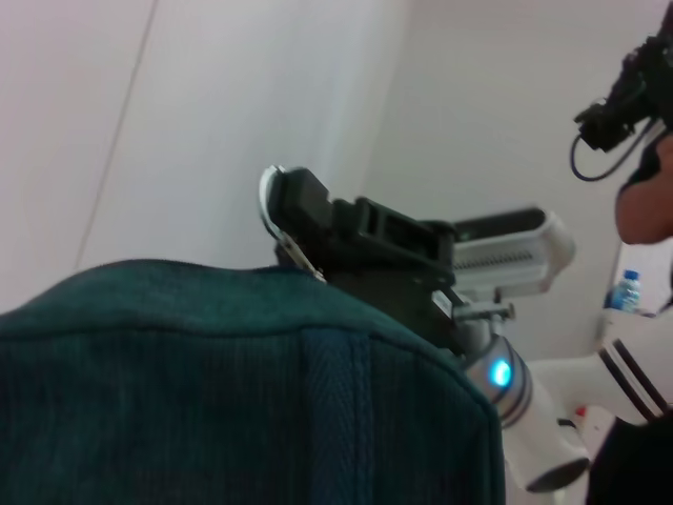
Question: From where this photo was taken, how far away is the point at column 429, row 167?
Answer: 5.2 ft.

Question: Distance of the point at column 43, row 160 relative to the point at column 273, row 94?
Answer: 1.5 ft.

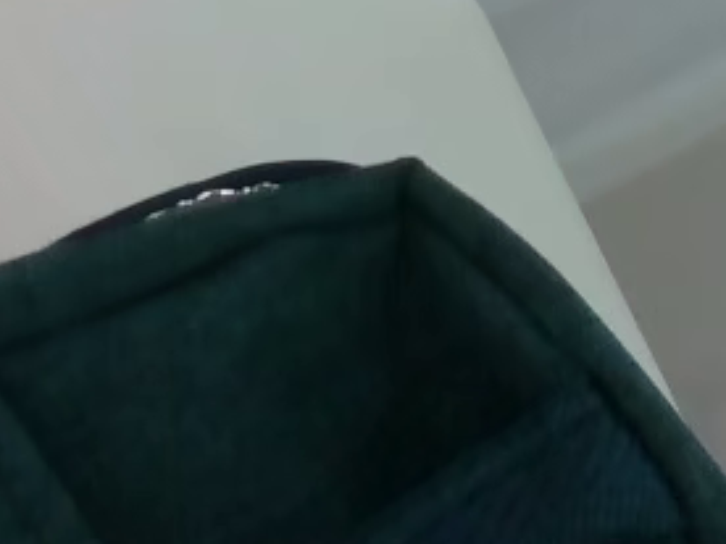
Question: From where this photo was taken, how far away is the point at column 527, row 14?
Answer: 3.5 ft.

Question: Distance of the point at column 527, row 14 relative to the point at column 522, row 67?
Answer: 0.4 ft.

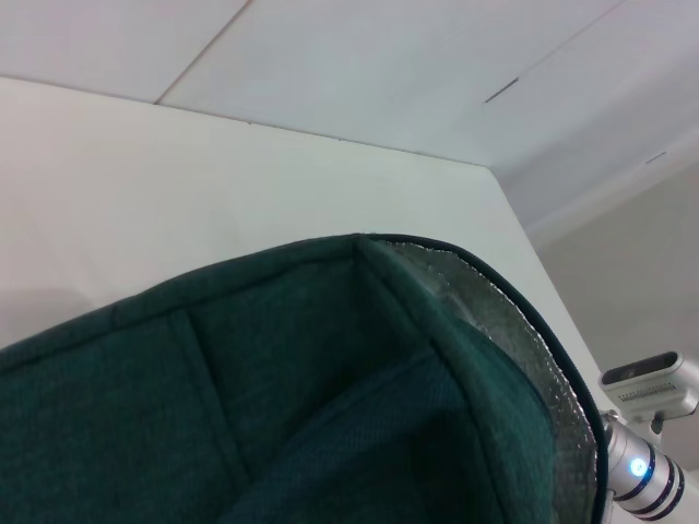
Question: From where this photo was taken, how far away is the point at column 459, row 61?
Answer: 2.1 ft.

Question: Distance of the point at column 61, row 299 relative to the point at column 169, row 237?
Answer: 0.3 ft.

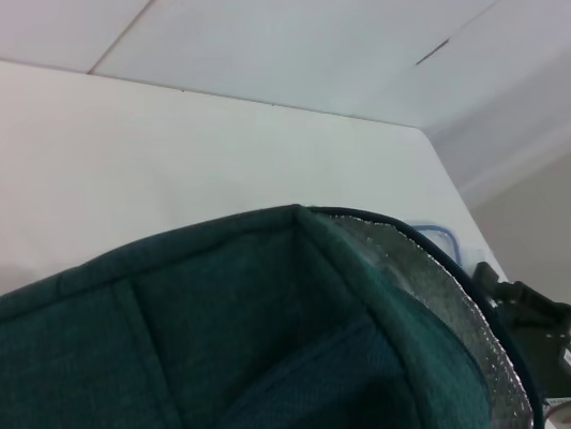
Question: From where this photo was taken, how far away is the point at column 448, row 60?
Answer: 2.5 ft.

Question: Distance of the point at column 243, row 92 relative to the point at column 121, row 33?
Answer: 0.6 ft.

